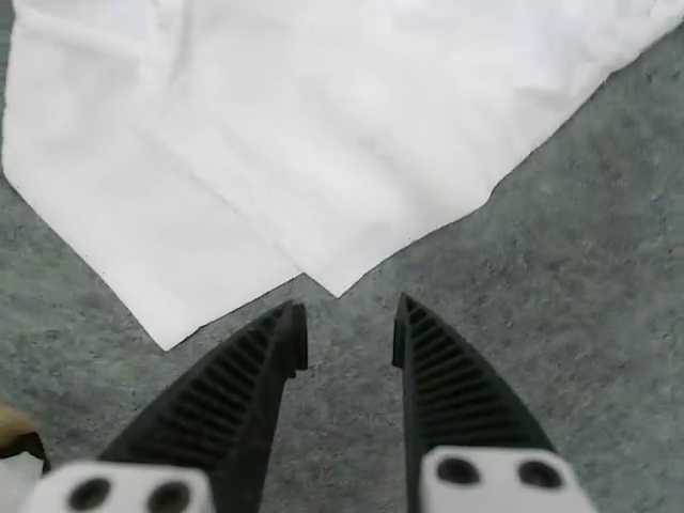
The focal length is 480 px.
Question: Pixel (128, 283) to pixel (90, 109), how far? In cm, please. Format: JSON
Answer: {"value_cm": 6.6}

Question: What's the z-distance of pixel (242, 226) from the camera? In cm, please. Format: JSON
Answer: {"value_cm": 19.0}

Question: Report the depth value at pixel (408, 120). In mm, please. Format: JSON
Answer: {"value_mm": 186}

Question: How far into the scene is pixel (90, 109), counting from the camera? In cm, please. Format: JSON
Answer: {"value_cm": 16.8}

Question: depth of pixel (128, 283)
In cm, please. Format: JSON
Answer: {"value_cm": 19.1}

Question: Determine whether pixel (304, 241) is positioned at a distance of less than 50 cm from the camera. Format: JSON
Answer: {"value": true}

